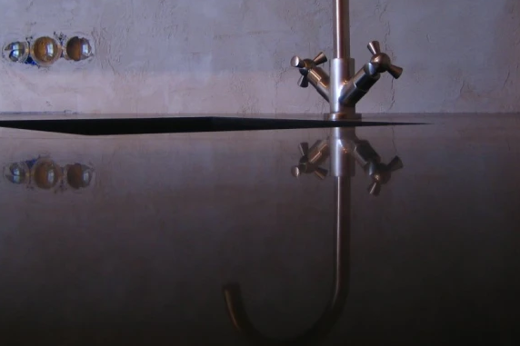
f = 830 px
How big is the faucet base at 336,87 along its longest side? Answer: 3.4 inches
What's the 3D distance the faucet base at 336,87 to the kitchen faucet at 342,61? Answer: 1.5 inches
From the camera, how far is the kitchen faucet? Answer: 45.4 inches
